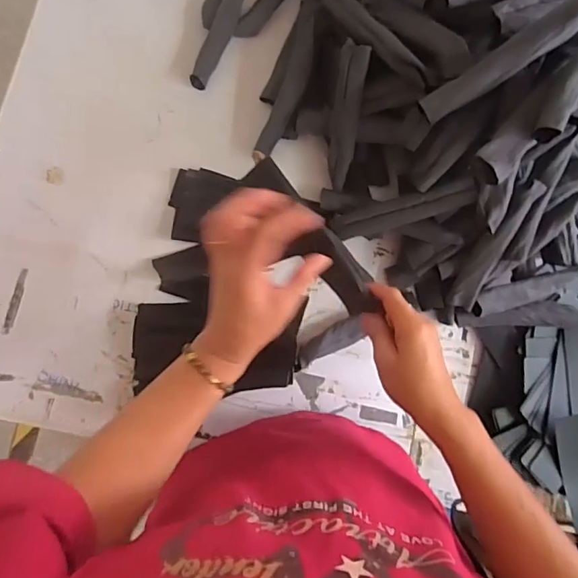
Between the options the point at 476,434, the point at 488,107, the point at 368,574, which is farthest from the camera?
the point at 488,107

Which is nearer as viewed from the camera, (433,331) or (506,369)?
(433,331)

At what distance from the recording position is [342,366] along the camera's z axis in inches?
26.02

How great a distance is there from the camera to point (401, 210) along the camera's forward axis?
0.59 m

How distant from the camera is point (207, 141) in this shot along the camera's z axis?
639 millimetres

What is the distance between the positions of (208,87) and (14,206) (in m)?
0.29

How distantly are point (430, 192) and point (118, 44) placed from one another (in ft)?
1.52

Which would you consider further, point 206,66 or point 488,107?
point 206,66

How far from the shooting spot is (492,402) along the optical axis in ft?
2.16

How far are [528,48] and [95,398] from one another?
2.076 feet

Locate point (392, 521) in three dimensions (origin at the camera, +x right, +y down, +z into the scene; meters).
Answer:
(0.076, 0.164, 0.376)

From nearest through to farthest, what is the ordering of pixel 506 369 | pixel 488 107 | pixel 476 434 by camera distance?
pixel 476 434
pixel 488 107
pixel 506 369

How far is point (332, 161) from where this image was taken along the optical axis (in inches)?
24.21

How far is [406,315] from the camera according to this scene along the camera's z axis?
45.8cm

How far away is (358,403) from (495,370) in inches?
7.48

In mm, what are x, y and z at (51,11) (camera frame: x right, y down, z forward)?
(-318, -374, 611)

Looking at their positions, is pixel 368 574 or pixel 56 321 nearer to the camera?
pixel 368 574

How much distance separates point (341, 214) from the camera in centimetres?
62.9

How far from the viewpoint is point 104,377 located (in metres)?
0.64

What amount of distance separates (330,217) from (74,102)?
37.5 cm

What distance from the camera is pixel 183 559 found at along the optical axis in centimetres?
29.7

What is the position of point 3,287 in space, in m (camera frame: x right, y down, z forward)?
(-0.354, -0.007, 0.616)

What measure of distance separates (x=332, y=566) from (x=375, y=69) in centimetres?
49.4
